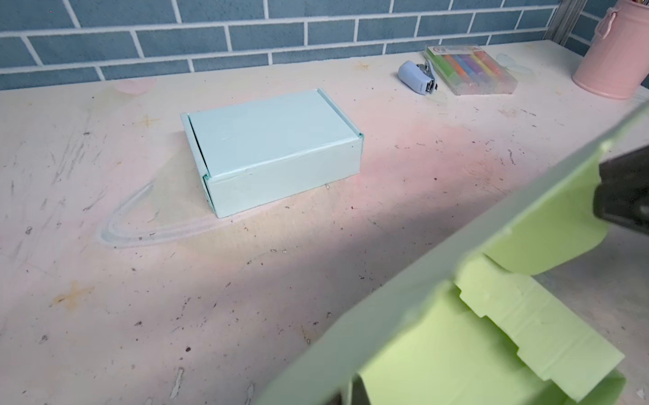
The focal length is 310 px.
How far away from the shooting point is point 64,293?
234 mm

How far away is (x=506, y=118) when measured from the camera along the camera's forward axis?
42.4cm

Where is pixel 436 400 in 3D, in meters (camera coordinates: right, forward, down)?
(0.069, 0.182, 0.114)

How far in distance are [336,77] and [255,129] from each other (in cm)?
23.3

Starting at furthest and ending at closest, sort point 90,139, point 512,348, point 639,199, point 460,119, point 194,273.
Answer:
point 460,119
point 90,139
point 194,273
point 512,348
point 639,199

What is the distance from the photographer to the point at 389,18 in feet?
1.849

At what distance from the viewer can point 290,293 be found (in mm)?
234

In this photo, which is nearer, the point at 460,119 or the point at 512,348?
the point at 512,348

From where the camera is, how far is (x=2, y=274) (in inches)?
9.65

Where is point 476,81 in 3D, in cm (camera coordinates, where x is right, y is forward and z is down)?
(23.3, 45.9, -17.1)

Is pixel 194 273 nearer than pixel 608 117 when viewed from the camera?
Yes

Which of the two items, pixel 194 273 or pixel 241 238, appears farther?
pixel 241 238

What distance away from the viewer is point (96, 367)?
0.200 meters

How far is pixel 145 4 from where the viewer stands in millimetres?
447

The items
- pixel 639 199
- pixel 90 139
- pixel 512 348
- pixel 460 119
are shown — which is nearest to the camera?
pixel 639 199

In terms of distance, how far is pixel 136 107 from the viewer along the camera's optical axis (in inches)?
16.14

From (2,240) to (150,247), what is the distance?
0.396ft

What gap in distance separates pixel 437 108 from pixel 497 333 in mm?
313

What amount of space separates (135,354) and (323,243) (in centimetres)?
14.9

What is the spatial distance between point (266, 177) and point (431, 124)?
244 millimetres

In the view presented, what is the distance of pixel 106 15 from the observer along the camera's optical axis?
443 mm

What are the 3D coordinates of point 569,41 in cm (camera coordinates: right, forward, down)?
(56.1, 67.9, -34.2)

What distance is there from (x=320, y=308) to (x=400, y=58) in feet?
1.554
